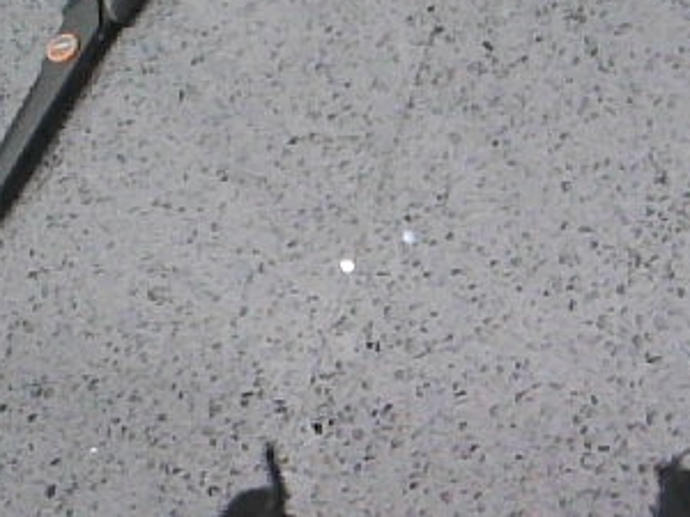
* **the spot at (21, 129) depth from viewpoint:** 36.3cm
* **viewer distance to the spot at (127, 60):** 37.3cm
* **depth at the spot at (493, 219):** 29.2cm
